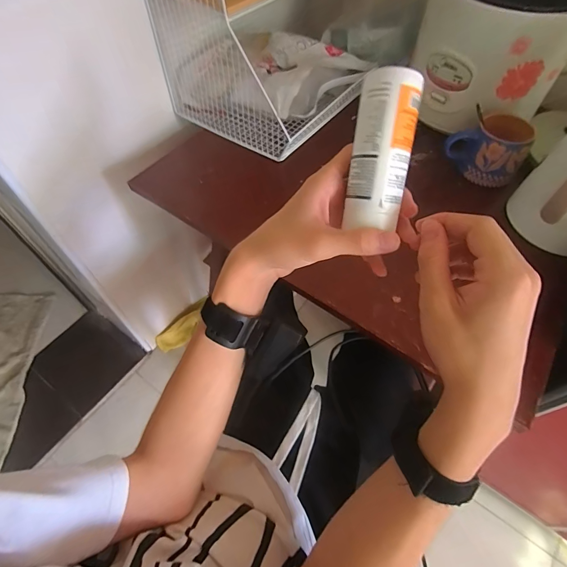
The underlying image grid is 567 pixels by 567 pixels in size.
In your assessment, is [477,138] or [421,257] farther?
[477,138]

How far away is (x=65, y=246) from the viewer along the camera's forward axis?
70.5 cm

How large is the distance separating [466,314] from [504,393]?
58 millimetres

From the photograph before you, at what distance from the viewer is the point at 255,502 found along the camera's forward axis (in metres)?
0.37

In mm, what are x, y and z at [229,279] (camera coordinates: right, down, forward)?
(-49, -4, 315)

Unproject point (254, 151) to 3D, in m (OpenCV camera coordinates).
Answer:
(-0.053, -0.242, 0.638)

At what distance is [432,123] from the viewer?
636 millimetres

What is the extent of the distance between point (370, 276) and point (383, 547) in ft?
1.00

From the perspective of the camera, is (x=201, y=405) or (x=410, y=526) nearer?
(x=410, y=526)

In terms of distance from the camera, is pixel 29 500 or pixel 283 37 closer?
pixel 29 500

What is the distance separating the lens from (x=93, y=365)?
1.07m

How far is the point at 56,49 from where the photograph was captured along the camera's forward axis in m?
0.50

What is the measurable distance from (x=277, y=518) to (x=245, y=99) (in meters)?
0.60

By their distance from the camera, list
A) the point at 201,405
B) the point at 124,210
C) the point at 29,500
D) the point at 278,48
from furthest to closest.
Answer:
the point at 124,210
the point at 278,48
the point at 201,405
the point at 29,500

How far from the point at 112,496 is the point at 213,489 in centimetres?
12.5

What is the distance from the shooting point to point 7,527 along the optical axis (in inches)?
9.31

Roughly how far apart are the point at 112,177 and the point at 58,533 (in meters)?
0.58

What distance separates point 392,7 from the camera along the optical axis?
68.6 cm

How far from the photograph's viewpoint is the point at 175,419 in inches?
13.30

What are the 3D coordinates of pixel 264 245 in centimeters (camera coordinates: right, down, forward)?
(-1.6, -3.3, 29.9)

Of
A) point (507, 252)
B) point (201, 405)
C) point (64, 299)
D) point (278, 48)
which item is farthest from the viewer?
point (64, 299)

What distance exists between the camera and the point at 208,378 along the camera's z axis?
337 mm

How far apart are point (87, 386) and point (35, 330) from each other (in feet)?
0.89
